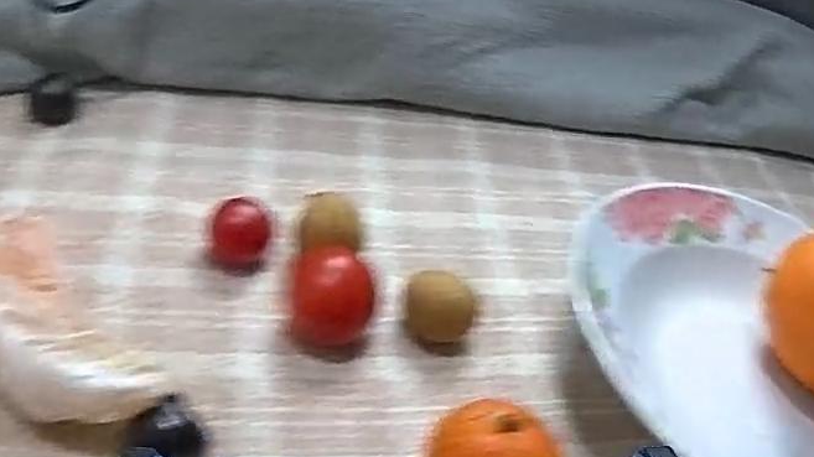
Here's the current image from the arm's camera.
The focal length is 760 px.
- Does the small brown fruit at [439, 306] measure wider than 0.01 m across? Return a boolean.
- true
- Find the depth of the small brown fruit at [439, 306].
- 9.9 in
